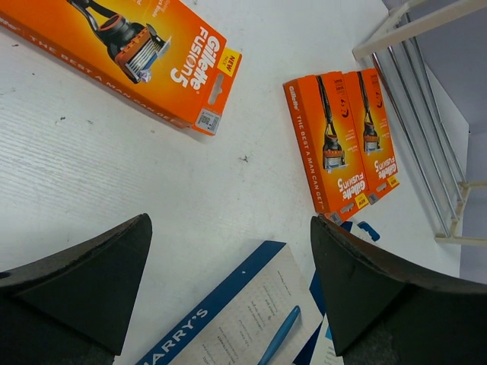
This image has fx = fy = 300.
**Identify whether the single orange box at <129, 46> is left or right of the gripper in the image.**
left

**Is the single orange box at <129, 46> still farther away than 11 cm along the line the tool tip is pointing?**
yes

**Check whether the grey pack at <243, 319> sits less than 11 cm away from the jaw tips.**
no

